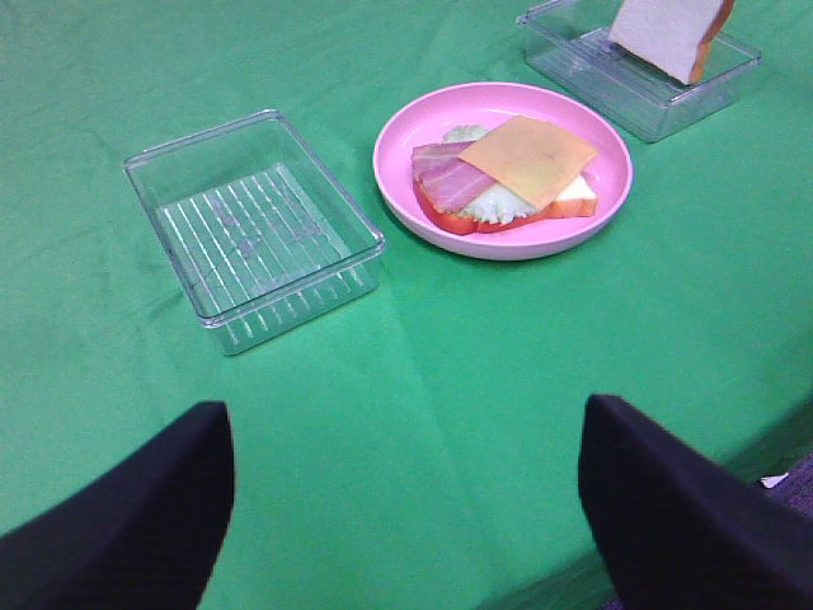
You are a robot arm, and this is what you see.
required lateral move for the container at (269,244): left
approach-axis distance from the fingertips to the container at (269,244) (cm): 37.4
